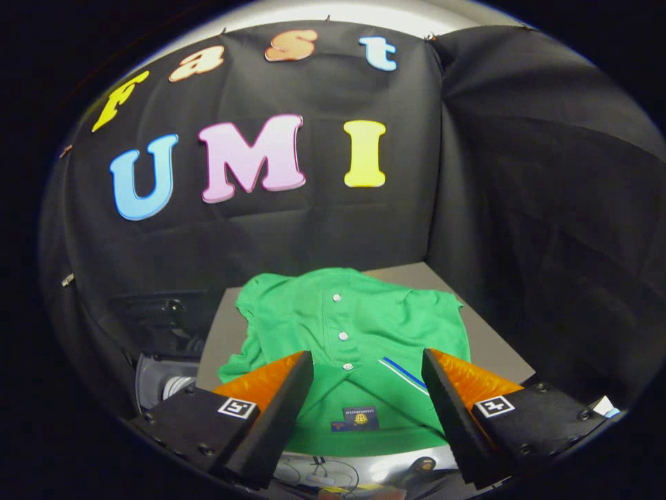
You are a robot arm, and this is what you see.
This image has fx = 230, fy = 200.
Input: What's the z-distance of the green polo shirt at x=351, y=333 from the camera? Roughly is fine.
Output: approx. 24 cm
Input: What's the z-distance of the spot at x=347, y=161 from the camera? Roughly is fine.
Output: approx. 77 cm
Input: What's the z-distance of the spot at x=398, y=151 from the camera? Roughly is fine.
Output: approx. 77 cm
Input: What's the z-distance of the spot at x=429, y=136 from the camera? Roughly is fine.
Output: approx. 75 cm
